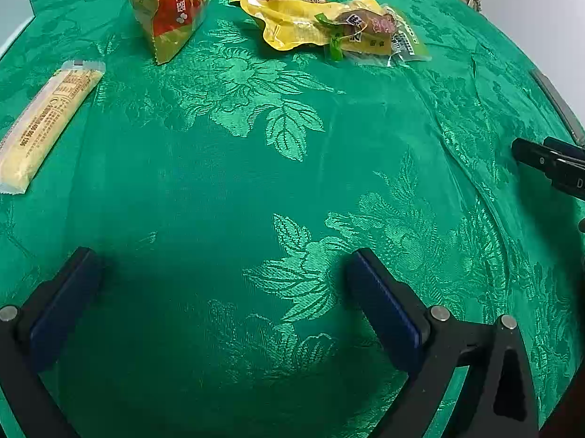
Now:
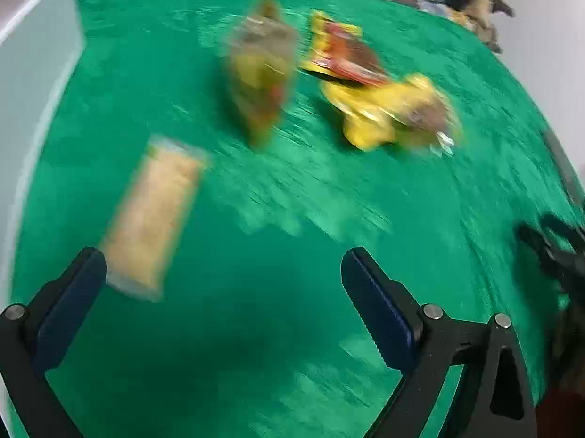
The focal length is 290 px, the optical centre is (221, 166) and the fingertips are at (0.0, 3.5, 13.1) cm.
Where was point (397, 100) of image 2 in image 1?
[334, 11]
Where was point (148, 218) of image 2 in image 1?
[29, 121]
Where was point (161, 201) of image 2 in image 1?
[44, 105]
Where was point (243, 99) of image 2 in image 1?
[139, 12]
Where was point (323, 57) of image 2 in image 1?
out of view
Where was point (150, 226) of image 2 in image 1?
[27, 127]
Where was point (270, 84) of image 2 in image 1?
out of view
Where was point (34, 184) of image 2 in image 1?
out of view
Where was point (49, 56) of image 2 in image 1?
out of view
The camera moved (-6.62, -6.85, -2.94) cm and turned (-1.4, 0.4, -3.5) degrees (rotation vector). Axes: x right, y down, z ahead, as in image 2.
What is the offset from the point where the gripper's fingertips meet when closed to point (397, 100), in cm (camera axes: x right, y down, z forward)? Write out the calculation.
Same point in image 1: (334, 11)
Lens distortion: too large to triangulate
Depth ≈ 22.6 cm
Right of the camera ≈ 16.1 cm
Down from the camera ≈ -6.1 cm
From the fingertips = (right, down, depth) - fingertips = (16.1, -6.1, 22.6) - (0.0, 3.5, 13.1) = (16.1, -9.6, 9.5) cm
Would the fingertips close on that exact spot? no
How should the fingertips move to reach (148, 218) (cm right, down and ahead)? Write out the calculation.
Same point in image 1: (29, 121)
Lens distortion: too large to triangulate
Depth ≈ 17.2 cm
Right of the camera ≈ -4.5 cm
Down from the camera ≈ 3.2 cm
From the fingertips = (right, down, depth) - fingertips = (-4.5, 3.2, 17.2) - (0.0, 3.5, 13.1) = (-4.5, -0.3, 4.1) cm
Would the fingertips close on that exact spot? no
